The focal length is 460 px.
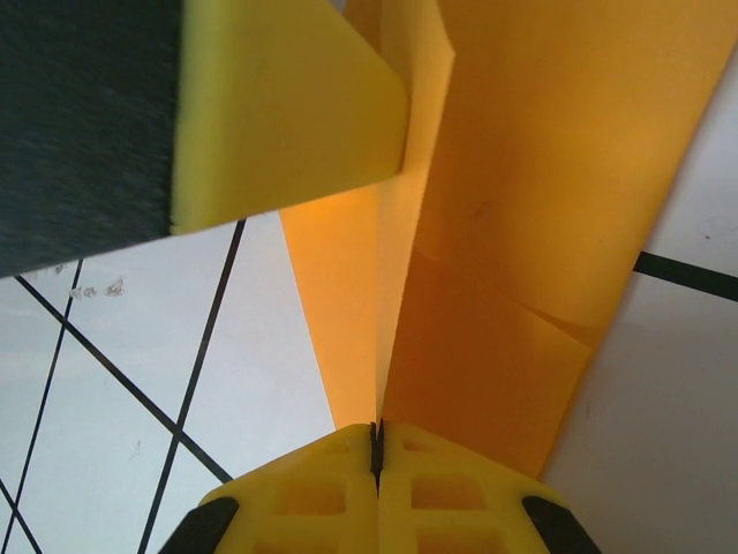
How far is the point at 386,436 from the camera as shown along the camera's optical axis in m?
0.083

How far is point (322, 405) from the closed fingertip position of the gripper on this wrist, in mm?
35

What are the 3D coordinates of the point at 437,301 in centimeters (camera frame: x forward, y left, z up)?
(10.5, -1.6, -0.5)

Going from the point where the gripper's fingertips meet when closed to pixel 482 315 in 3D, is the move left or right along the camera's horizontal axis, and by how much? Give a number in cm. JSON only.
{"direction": "right", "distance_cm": 2.3}

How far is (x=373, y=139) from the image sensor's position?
2.70 inches

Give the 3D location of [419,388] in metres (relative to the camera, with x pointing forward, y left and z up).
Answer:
(0.107, -0.012, -0.025)

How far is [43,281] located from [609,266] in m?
0.256

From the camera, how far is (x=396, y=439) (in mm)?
82

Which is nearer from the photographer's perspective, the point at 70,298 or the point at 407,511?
the point at 407,511

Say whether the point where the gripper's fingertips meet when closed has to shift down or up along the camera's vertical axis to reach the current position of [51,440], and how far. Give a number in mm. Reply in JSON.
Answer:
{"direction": "down", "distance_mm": 40}

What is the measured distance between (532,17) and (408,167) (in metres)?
0.052

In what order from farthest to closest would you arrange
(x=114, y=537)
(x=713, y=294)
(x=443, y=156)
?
1. (x=114, y=537)
2. (x=443, y=156)
3. (x=713, y=294)

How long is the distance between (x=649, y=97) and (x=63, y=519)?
10.24 inches

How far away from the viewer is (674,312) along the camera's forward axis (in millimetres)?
82

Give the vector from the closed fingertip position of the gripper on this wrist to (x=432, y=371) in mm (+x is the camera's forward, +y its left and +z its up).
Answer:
(12, -13, 14)

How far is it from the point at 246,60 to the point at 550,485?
0.092 meters

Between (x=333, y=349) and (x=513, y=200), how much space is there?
0.061 meters

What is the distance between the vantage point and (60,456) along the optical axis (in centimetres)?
20.5

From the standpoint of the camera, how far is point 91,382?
0.195 meters

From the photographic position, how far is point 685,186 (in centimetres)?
8.3

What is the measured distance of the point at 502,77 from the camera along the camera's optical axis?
10.0 cm

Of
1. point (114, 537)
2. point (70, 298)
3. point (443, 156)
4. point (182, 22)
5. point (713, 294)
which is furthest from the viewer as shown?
point (70, 298)

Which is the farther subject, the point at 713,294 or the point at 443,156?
the point at 443,156

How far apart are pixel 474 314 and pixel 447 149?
0.127ft

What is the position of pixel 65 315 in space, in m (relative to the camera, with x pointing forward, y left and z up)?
(0.215, 0.144, -0.016)

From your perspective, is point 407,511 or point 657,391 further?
point 657,391

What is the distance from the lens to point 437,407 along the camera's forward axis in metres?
0.105
